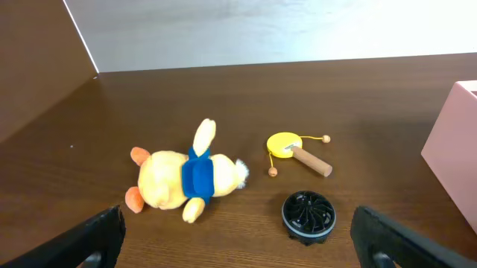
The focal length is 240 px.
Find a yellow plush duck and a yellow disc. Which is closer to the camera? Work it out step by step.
Yellow plush duck: at (199, 176), depth ≈ 26.2 cm
Yellow disc: at (282, 140), depth ≈ 34.7 cm
Depths: 26.2 < 34.7
Closer to the camera: yellow plush duck
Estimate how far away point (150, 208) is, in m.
0.296
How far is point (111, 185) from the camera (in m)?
0.336
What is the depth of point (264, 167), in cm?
32.9
